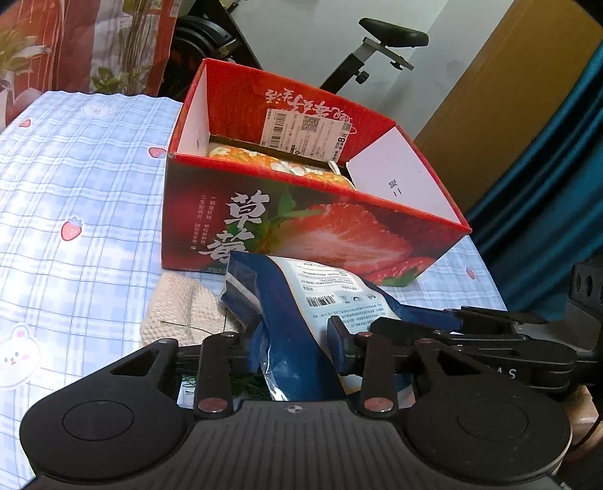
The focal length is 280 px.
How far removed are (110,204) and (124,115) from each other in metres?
0.201

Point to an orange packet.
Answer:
(271, 164)

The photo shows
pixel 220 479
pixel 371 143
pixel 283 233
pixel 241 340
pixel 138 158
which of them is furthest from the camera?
pixel 371 143

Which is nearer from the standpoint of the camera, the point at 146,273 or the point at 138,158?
the point at 146,273

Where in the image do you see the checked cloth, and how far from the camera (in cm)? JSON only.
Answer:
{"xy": [75, 189], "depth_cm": 23.9}

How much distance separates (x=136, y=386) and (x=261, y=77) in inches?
14.09

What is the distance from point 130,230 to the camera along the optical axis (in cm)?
24.4

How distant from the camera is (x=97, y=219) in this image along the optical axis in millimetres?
234

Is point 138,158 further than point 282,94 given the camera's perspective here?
No

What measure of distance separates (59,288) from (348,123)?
415mm

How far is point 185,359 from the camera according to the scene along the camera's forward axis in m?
0.088

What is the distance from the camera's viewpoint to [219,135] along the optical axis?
364mm

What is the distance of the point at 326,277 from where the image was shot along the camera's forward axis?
0.623ft

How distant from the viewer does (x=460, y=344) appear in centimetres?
13.8

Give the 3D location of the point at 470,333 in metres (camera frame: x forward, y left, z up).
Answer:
(0.194, -0.145, -0.065)

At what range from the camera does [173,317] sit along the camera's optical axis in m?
0.178

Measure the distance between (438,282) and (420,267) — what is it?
0.106 metres

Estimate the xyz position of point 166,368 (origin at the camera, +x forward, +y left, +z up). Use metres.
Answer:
(0.076, 0.040, -0.035)

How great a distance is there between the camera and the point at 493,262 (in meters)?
0.745
